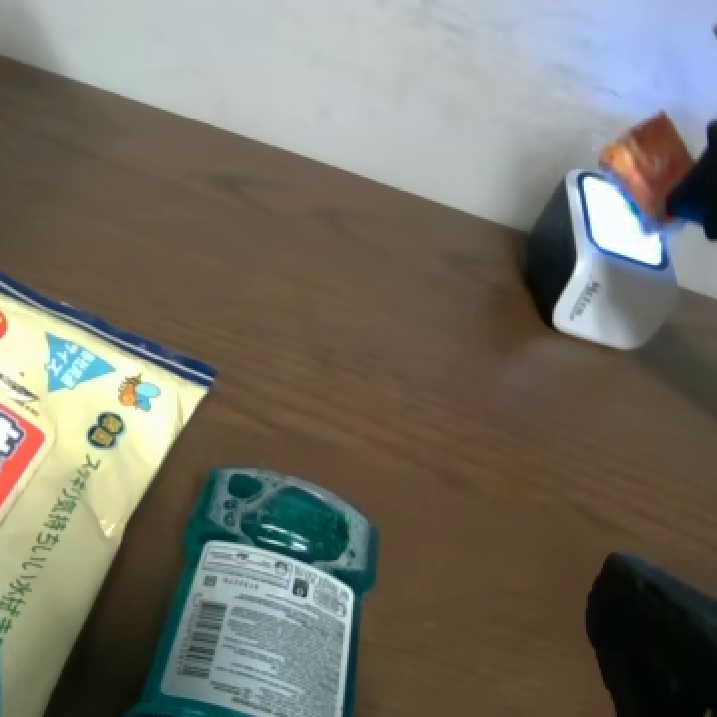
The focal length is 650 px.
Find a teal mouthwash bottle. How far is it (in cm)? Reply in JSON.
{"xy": [257, 648], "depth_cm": 20.1}
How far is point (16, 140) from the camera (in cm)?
45.9
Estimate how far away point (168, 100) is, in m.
0.57
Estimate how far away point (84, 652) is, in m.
0.22
